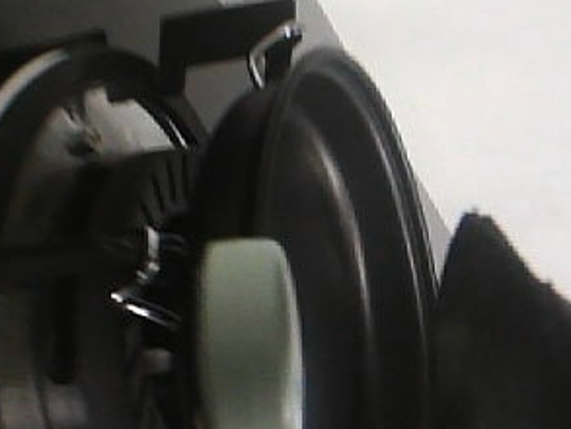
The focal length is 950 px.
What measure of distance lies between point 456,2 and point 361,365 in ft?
1.037

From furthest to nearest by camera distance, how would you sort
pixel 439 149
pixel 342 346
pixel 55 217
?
pixel 439 149 > pixel 342 346 > pixel 55 217

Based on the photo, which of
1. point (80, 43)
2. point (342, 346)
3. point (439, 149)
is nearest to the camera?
point (80, 43)

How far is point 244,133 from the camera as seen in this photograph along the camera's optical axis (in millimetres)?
228

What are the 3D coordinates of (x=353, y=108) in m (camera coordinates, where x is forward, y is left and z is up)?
(0.320, -0.023, 0.035)

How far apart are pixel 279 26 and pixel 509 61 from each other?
0.373 m

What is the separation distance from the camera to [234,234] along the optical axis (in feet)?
0.699

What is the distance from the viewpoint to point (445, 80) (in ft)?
2.197

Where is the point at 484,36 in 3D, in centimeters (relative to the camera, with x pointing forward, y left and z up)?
(61.8, -12.7, 11.5)

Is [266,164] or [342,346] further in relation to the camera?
[342,346]

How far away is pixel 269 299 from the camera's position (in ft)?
0.591

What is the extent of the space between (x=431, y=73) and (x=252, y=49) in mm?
380

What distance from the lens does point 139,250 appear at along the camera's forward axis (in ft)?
0.664

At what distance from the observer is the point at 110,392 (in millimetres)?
253

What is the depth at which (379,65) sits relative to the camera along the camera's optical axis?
2.154ft

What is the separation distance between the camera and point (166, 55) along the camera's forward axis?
0.322 meters

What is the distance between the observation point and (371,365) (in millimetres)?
344

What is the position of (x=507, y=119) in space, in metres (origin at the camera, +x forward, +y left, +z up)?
(0.714, -0.162, 0.070)

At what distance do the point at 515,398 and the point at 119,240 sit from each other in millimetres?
117

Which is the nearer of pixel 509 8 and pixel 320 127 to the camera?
pixel 320 127

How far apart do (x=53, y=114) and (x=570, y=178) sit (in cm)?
59.9

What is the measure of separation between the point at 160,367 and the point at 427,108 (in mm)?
475

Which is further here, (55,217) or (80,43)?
(80,43)
